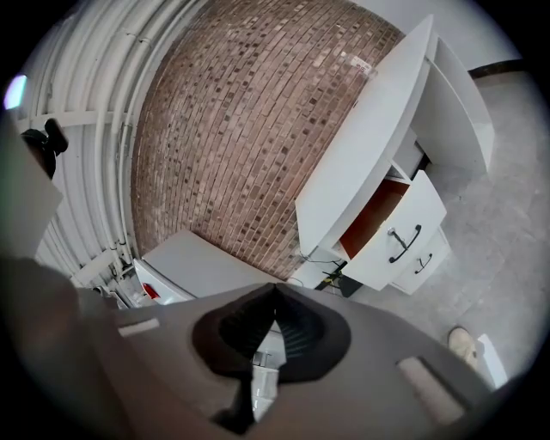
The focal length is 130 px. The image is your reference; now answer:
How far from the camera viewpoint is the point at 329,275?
1130 millimetres

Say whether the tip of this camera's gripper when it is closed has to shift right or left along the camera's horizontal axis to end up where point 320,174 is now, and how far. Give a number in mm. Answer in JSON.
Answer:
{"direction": "right", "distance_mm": 247}

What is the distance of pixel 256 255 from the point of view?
1208 millimetres

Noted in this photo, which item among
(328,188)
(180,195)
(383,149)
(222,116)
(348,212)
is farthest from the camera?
(180,195)

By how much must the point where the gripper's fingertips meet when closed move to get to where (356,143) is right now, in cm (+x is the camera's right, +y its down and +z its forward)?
(29.0, -31.5, 26.5)

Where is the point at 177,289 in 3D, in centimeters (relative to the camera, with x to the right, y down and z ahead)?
(-63.8, 46.0, 67.6)

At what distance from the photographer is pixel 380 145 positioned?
230mm

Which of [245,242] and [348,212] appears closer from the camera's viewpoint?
[348,212]

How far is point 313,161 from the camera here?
816 millimetres

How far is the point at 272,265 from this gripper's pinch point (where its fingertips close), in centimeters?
120.0

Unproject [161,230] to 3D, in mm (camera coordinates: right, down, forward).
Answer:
(-1372, 140, 1291)

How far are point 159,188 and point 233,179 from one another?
2.896 feet

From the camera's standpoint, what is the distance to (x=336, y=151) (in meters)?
0.551

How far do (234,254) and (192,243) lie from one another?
1.339ft

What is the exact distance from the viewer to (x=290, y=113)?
27.97 inches

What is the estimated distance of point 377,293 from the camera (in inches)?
26.87

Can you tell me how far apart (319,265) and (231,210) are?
91.7 centimetres

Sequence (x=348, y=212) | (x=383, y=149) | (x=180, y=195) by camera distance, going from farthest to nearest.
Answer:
(x=180, y=195)
(x=348, y=212)
(x=383, y=149)

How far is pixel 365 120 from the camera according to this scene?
14.13 inches

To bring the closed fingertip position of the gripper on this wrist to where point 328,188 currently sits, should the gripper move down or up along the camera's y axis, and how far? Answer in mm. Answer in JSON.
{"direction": "up", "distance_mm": 162}

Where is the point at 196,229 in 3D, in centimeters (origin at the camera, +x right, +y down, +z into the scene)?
(-78.9, 10.7, 119.3)

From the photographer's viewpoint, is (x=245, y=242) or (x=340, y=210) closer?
(x=340, y=210)

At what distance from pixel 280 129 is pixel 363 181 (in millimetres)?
742

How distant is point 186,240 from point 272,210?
814 millimetres

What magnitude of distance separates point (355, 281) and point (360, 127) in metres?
1.028

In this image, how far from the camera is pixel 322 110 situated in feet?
2.201

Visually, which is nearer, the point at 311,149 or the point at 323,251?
the point at 311,149
